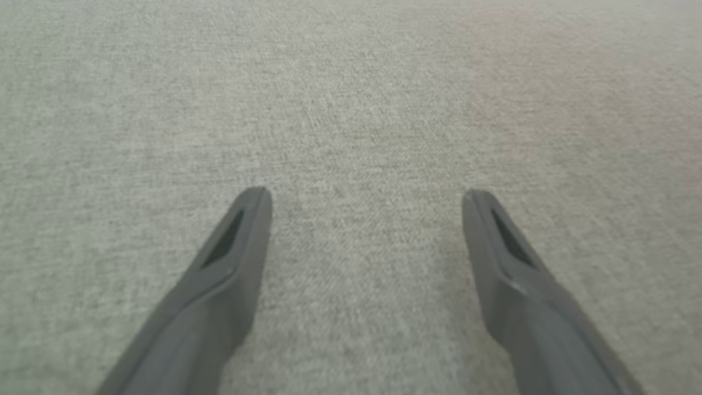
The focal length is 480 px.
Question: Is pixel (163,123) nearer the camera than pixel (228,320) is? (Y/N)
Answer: N

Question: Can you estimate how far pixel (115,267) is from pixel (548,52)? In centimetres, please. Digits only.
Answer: 20.3

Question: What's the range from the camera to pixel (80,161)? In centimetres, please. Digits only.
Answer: 11.7

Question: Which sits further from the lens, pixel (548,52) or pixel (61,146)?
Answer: pixel (548,52)

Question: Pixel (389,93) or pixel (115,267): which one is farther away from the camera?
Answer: pixel (389,93)

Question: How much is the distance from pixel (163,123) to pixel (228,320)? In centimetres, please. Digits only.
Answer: 7.2

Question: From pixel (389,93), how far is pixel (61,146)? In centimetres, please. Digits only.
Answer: 9.9

